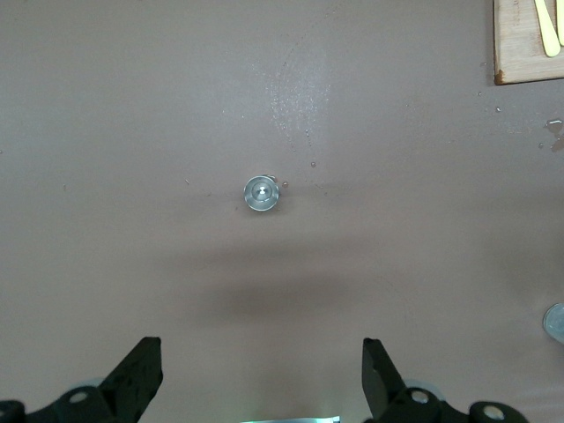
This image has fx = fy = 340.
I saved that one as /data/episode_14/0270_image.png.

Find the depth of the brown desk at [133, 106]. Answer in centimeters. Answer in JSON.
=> {"value_cm": 55.5}
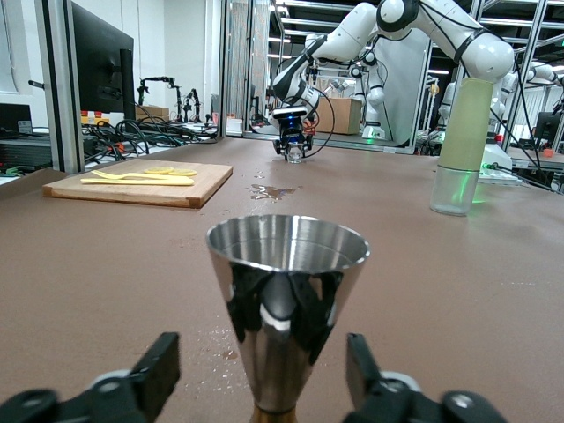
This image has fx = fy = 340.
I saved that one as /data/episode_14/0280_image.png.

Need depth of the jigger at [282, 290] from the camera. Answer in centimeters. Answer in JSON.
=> {"value_cm": 8.3}
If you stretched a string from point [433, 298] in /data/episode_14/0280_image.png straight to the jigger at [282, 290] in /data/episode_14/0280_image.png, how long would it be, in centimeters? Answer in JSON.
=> {"value_cm": 27.4}
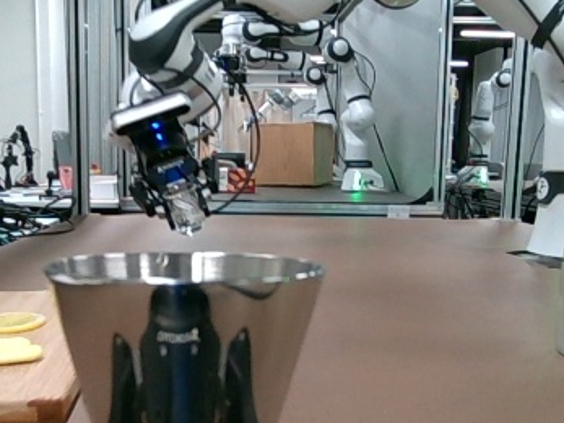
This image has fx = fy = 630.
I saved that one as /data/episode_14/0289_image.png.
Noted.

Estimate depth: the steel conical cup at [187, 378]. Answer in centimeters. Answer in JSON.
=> {"value_cm": 9.6}
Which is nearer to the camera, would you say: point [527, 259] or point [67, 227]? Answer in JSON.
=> {"value": "point [527, 259]"}
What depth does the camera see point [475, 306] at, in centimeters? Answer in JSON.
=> {"value_cm": 74.0}
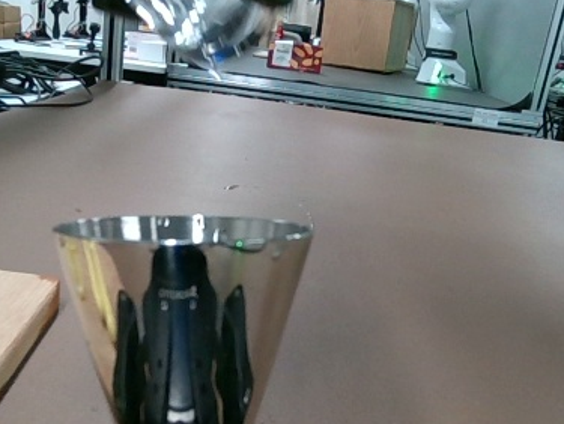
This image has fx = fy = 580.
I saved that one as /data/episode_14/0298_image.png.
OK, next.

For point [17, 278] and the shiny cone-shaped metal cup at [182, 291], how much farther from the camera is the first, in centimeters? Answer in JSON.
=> {"value_cm": 21.3}
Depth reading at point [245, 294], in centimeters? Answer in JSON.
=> {"value_cm": 10.2}
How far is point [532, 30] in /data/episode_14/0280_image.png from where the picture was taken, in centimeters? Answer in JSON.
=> {"value_cm": 201.4}
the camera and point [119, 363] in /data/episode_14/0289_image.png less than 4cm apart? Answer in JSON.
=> {"value": false}
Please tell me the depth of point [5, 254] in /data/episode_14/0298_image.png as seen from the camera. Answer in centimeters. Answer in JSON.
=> {"value_cm": 37.4}
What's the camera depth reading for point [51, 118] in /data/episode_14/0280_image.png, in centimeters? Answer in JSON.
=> {"value_cm": 60.3}
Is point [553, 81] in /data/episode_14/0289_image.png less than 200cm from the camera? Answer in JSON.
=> {"value": true}
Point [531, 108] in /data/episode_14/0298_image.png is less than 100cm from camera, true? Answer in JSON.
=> {"value": false}
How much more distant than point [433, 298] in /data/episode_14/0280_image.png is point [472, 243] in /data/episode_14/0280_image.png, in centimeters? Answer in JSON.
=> {"value_cm": 16.2}
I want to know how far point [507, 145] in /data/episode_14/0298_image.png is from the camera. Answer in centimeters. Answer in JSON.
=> {"value_cm": 115.1}
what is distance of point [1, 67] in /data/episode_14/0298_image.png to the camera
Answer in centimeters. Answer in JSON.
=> {"value_cm": 100.4}
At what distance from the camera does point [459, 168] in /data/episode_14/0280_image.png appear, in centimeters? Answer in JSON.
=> {"value_cm": 59.2}
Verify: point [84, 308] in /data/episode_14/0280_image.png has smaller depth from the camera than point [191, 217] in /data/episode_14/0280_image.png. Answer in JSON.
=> {"value": true}
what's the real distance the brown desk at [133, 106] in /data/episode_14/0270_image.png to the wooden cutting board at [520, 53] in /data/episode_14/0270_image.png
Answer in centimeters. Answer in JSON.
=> {"value_cm": 62.9}
